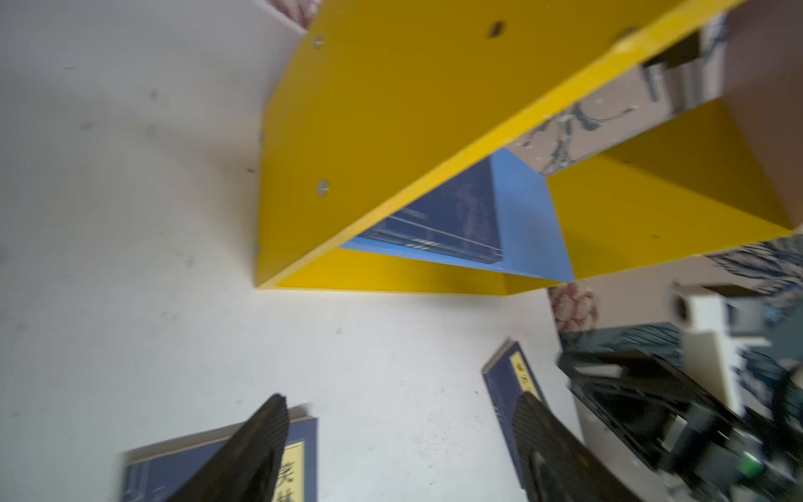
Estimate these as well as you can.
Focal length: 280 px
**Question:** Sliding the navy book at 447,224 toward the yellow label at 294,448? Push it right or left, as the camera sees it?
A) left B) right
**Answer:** A

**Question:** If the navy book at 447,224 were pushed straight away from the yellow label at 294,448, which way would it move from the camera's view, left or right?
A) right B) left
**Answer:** A

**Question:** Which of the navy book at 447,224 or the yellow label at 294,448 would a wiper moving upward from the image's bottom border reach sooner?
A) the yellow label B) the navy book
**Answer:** A

